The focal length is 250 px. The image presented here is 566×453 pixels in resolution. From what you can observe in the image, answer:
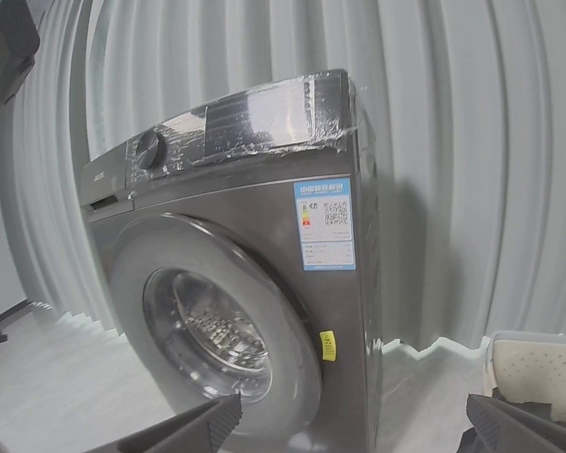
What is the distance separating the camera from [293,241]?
1.037ft

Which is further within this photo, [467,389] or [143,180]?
[467,389]

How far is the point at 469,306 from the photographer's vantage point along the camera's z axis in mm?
726

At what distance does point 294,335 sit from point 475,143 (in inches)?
32.45

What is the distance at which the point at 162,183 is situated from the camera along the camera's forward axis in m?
0.38

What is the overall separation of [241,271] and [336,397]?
0.891 feet

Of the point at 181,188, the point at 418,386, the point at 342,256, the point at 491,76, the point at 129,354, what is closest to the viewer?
the point at 342,256

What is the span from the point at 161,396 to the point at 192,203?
3.183 ft

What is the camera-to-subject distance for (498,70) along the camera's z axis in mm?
531

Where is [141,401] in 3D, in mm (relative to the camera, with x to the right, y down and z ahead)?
(-657, 695, 860)

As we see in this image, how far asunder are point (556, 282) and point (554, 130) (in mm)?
594

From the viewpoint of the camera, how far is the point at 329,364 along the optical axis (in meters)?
0.34

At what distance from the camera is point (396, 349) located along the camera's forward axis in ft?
2.93

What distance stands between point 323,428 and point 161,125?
60.7 centimetres

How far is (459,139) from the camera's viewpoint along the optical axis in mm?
697

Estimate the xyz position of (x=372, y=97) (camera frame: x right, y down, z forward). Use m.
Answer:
(0.268, -0.435, 0.745)

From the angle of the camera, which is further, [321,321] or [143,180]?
[143,180]

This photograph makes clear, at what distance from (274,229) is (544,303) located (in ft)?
3.65

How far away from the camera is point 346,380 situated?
332 mm

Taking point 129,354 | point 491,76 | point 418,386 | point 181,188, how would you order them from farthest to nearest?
point 129,354, point 418,386, point 491,76, point 181,188

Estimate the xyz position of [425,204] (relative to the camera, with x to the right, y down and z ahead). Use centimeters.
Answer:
(45.0, -8.7, 71.3)

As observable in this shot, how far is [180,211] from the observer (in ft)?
1.26

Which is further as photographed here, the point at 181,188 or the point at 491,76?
the point at 491,76
